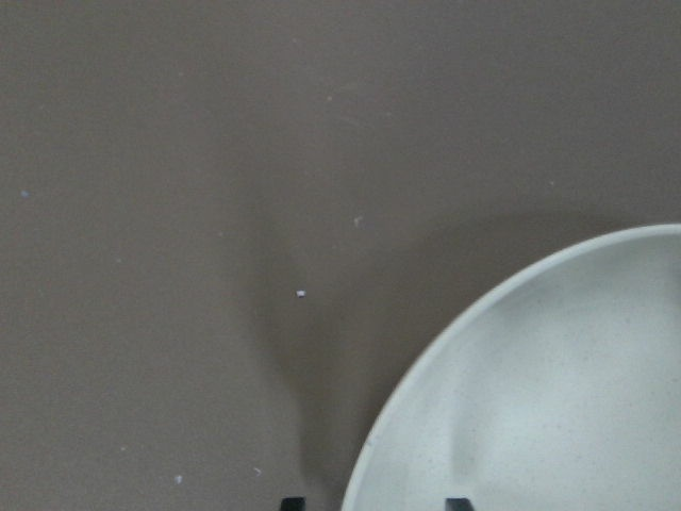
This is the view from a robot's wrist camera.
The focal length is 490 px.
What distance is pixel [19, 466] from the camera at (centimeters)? About 15.2 centimeters
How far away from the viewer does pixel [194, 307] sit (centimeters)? About 15.4 centimeters
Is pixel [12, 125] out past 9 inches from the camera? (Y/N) N
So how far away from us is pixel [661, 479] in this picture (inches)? About 6.7 inches
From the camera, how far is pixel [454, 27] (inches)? About 6.2 inches
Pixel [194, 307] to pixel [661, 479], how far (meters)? About 0.168 meters
